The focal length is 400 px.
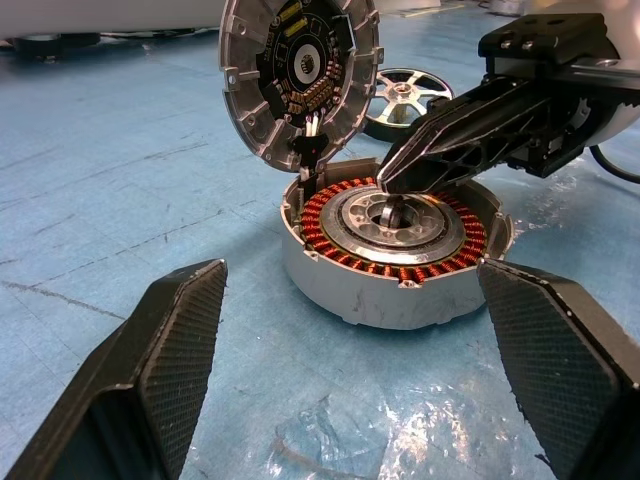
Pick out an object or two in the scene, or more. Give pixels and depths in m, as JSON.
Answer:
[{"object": "spoked rotor", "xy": [404, 95], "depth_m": 0.298}, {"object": "motor housing", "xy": [396, 246], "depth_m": 0.150}]

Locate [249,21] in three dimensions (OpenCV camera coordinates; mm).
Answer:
(-24, -77, 136)

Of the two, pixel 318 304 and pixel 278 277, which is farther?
pixel 278 277

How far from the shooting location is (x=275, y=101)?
0.162 metres

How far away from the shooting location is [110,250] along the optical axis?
0.182 meters

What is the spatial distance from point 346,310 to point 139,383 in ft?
0.294

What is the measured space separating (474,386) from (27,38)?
534 millimetres

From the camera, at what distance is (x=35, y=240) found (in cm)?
18.5

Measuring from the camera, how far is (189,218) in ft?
0.674

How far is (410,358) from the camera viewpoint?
0.142 metres

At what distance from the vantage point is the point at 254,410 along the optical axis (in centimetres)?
12.3

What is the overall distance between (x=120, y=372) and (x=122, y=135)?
270 mm

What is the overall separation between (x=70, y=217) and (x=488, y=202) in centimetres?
20.3

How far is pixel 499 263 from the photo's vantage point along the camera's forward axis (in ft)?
0.310

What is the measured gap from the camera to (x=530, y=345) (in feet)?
0.259

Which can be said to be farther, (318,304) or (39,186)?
(39,186)

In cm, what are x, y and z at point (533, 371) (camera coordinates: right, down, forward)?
(4.3, 2.6, 7.8)

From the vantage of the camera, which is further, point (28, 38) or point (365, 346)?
point (28, 38)
